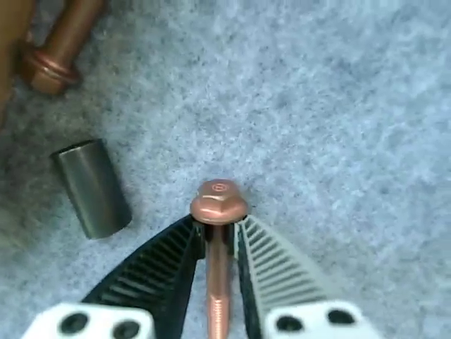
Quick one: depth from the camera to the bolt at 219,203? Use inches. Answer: Approximately 4.2 in
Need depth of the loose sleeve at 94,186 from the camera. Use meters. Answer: Approximately 0.105 m
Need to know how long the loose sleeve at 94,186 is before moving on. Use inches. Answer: Approximately 1.3 in
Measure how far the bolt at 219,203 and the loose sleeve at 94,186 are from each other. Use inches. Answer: Approximately 1.6 in
